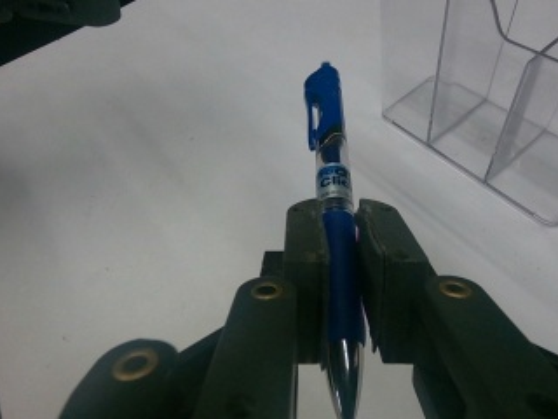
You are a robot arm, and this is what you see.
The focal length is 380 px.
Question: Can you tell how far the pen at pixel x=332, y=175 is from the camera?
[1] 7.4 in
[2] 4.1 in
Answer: 2

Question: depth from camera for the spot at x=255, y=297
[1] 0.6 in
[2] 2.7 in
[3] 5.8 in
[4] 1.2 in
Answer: 2

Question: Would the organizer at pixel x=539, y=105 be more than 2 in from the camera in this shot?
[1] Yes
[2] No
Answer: 1

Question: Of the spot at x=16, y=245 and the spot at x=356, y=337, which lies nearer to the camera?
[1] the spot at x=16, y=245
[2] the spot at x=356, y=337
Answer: 2

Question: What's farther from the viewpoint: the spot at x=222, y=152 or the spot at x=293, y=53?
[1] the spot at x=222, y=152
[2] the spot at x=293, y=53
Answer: 2

